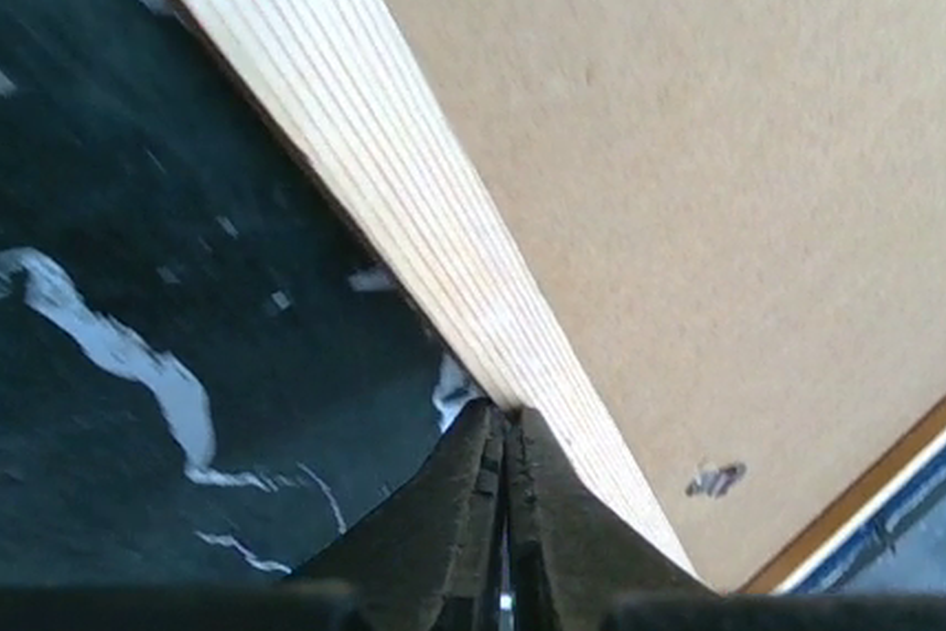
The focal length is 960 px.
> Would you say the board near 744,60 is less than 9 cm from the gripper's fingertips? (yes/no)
Yes
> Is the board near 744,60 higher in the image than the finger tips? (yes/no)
Yes
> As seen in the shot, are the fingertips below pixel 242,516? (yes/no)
No
